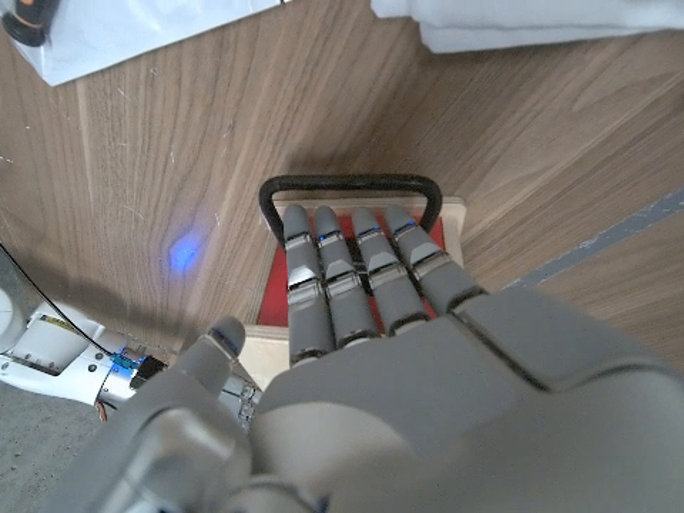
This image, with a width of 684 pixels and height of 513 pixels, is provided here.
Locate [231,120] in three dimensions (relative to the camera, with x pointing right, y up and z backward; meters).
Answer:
(-0.071, 0.080, -0.199)

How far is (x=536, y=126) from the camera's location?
7.40 inches

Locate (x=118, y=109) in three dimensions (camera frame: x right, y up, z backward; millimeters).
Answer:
(-147, 89, -200)

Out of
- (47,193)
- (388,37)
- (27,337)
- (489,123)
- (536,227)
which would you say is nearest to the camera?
(388,37)

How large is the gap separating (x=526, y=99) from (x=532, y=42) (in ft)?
0.142

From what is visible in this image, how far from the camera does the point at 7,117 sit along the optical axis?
212 mm

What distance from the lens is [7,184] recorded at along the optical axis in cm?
26.2

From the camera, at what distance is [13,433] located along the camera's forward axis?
1.706 feet

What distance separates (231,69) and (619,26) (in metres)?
0.174

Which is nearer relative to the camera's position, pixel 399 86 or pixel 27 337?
pixel 399 86

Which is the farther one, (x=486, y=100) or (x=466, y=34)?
(x=486, y=100)

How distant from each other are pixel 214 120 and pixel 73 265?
29.2cm

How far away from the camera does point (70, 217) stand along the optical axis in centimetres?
28.6

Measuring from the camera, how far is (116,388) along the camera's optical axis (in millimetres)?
319

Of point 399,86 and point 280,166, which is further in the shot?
point 280,166

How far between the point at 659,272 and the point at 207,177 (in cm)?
35.3

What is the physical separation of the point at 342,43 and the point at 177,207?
0.181m

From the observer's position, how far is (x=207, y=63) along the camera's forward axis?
0.175m

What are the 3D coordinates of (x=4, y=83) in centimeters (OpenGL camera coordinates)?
(-22.2, 10.5, -19.4)

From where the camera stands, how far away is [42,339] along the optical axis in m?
0.306

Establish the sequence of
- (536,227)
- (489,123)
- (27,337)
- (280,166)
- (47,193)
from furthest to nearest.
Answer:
1. (27,337)
2. (47,193)
3. (536,227)
4. (280,166)
5. (489,123)

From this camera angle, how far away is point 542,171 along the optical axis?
0.208 m

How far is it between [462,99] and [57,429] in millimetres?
805
